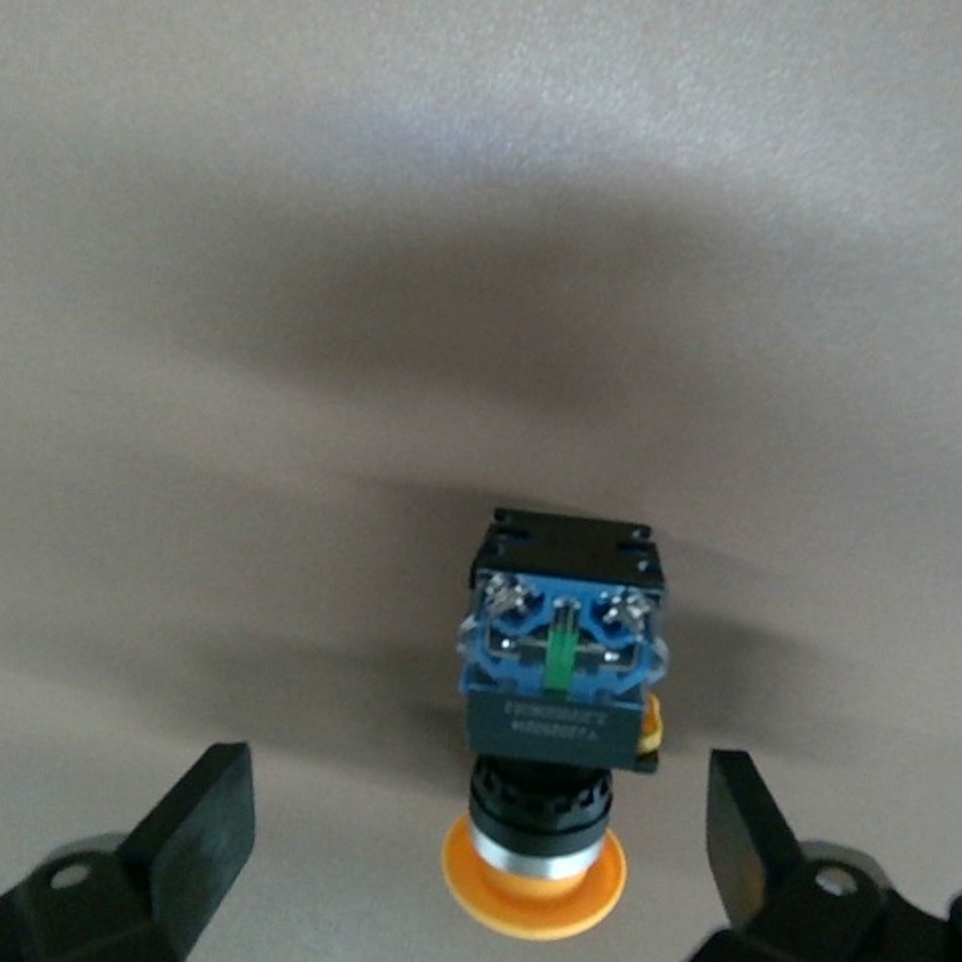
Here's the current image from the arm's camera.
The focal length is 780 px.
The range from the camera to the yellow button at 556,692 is 0.138 metres.
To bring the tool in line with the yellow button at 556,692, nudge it right.
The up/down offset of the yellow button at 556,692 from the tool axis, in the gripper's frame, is 0.026 metres up.
